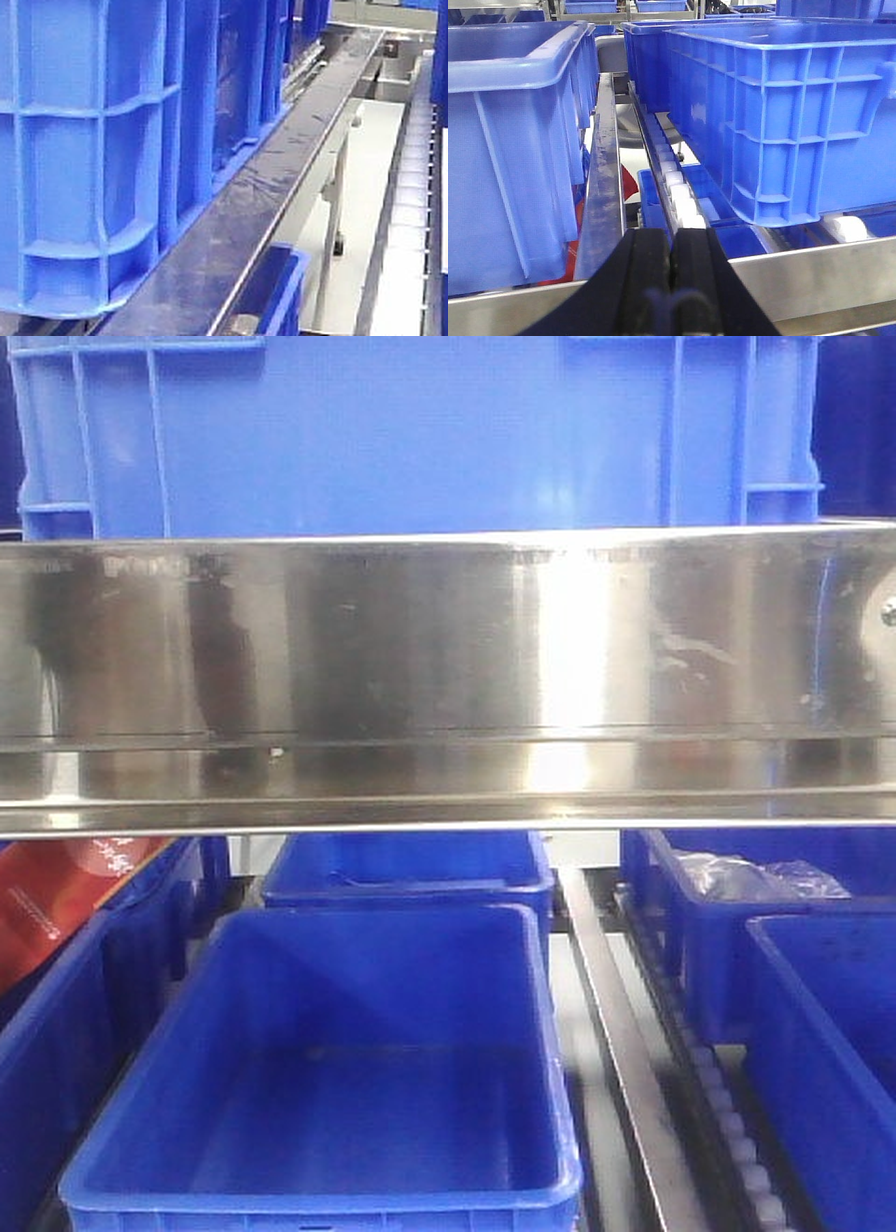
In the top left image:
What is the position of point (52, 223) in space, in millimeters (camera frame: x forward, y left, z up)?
(321, 66, -21)

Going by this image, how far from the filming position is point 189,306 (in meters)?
0.32

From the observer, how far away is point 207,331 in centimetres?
30.2

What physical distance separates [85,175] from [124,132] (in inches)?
0.95

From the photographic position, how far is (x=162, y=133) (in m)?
0.36

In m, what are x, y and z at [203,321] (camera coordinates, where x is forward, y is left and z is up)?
(0.309, 0.007, -0.058)

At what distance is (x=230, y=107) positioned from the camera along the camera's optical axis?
0.49 metres

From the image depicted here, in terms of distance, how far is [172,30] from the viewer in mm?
353

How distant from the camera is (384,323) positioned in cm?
37.8

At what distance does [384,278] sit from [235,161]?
0.14 meters

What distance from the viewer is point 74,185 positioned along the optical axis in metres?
0.32

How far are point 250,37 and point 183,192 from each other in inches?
6.46

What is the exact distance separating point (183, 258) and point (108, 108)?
8.3cm

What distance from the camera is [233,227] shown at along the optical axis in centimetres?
39.4

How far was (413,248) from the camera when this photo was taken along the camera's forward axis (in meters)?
0.47

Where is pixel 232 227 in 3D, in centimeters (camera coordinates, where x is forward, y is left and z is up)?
(39.3, -0.4, -2.8)

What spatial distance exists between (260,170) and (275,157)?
31mm
